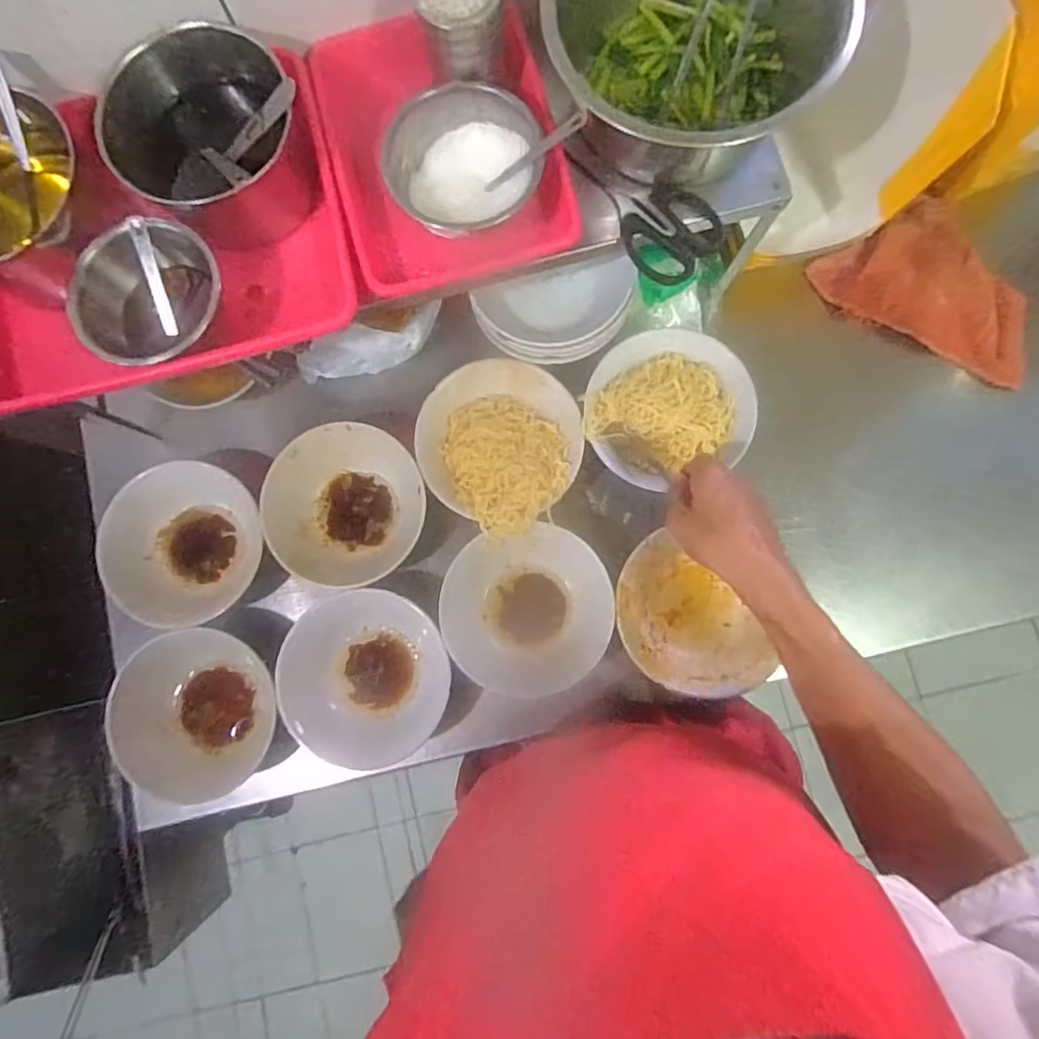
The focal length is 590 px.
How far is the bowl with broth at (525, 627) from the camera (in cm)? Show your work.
Edges: (535, 522), (535, 699)
True size ≈ 16.9 cm
Apparent size = 699 - 522 = 177 px
Depth = focal length * true size / apparent size = 590 * 16.9 / 177 = 56.3 cm
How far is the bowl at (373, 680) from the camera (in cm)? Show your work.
Edges: (362, 589), (362, 772)
True size ≈ 17.3 cm
Apparent size = 772 - 589 = 183 px
Depth = focal length * true size / apparent size = 590 * 17.3 / 183 = 55.8 cm
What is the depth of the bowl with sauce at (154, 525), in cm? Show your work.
Edges: (176, 460), (176, 629)
True size ≈ 16.6 cm
Apparent size = 629 - 460 = 169 px
Depth = focal length * true size / apparent size = 590 * 16.6 / 169 = 58.0 cm
